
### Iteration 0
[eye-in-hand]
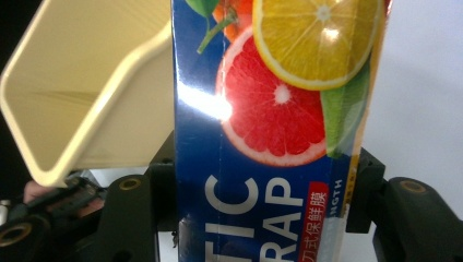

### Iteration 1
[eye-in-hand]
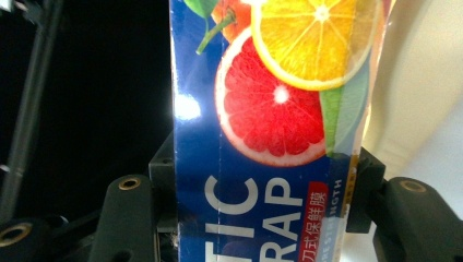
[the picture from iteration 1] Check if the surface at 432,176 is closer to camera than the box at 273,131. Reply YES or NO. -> NO.
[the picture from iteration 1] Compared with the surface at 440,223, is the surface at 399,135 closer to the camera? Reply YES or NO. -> NO.
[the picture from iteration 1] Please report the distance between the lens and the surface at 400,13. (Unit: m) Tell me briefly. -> I'd say 0.279m.
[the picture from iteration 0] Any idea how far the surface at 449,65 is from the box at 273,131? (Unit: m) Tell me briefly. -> That's roughly 0.267m.
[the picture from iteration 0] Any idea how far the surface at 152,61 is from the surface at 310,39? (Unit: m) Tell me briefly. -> Around 0.184m.
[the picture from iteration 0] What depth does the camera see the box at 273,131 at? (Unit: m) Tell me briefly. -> It's about 0.050m away.
